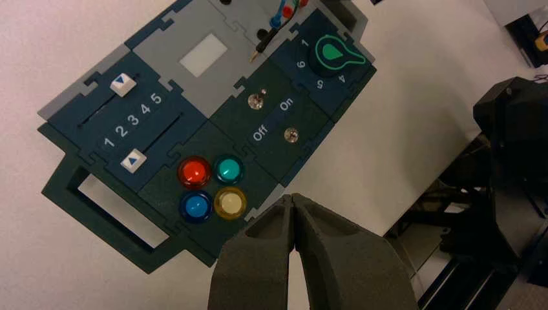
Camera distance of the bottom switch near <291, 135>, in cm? 31.2 centimeters
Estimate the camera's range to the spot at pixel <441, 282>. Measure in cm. 43.4 centimeters
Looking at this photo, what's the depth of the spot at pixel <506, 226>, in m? 0.371 meters
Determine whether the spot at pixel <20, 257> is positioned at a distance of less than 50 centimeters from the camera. yes
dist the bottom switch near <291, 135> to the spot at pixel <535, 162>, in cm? 33.0 centimeters
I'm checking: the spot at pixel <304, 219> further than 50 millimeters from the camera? yes
